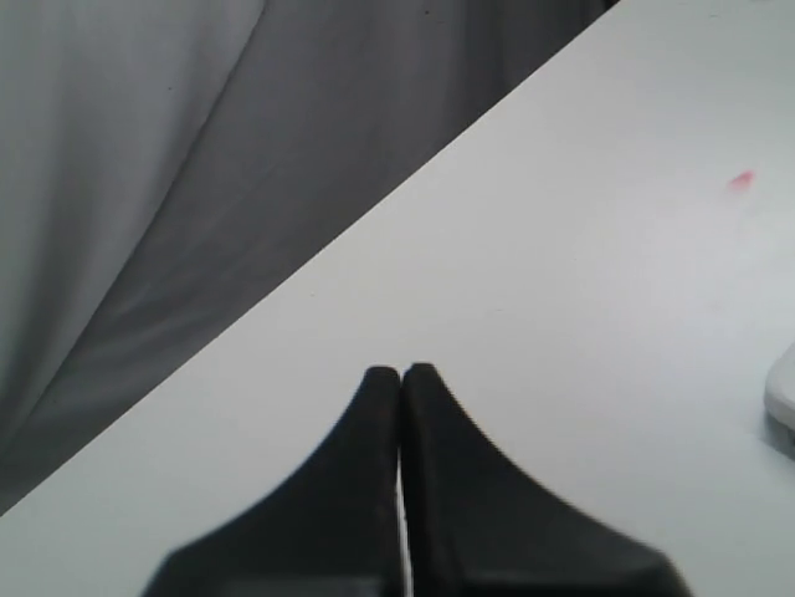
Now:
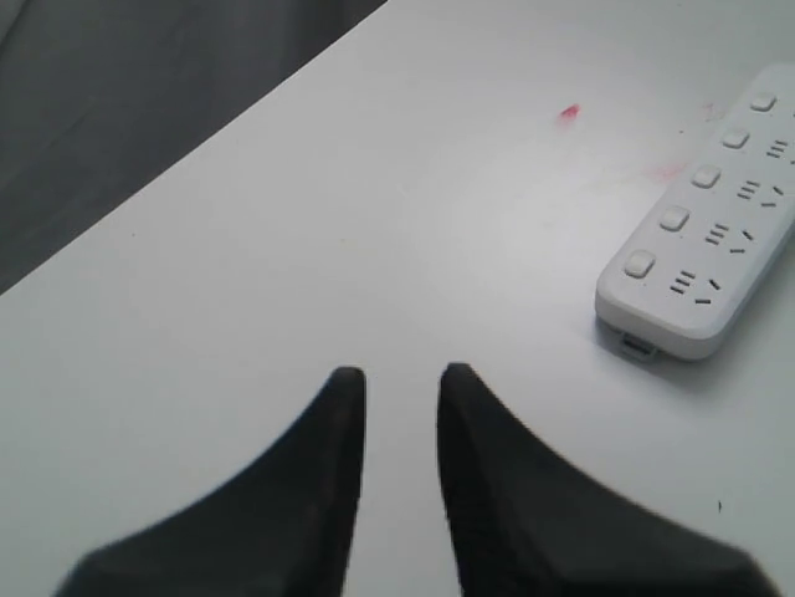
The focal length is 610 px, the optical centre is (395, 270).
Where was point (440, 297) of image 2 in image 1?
[594, 376]
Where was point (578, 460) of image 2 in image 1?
on the gripper
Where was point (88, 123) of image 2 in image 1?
[277, 182]
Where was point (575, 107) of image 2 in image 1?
[749, 174]
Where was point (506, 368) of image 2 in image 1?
[663, 458]
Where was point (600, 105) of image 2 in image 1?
[777, 174]
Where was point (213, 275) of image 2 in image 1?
[379, 337]
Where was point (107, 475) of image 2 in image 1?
on the gripper
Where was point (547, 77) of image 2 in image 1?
[716, 144]
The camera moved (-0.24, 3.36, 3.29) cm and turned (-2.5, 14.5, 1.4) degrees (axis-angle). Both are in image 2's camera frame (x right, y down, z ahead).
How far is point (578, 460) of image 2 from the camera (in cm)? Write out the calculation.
Same point in image 1: it moves with the camera, so can't triangulate
Depth ≈ 11.2 cm
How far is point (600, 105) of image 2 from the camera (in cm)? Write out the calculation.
Same point in image 1: (777, 174)
Lens distortion: small
Without the rotation = (777, 174) rotated by (2.5, -14.5, -1.4) degrees = (588, 152)
Disparity in y = 152 - 105 = 47 px
Pixels from centre = 152 - 270 = -118 px
Depth = (focal length · move down - pixels from centre · move ahead) / disparity = (610 · 3.36 - (-118) · 3.29) / 47 = (2049.6 - (-388.22)) / 47 = 2437.82 / 47 = 51.9 cm
